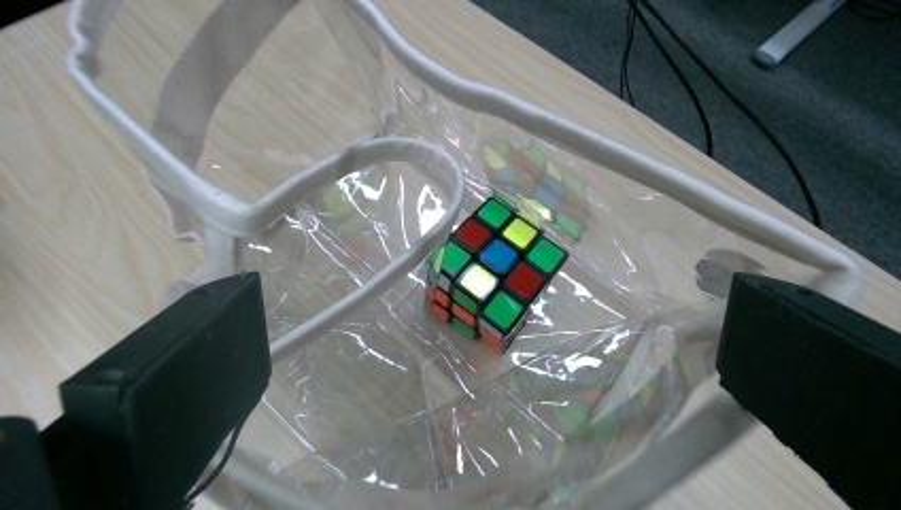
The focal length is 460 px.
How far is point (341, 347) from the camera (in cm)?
27.4
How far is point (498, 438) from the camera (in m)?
0.256
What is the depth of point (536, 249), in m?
0.244
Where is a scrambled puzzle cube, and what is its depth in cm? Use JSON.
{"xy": [491, 268], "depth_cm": 23.7}
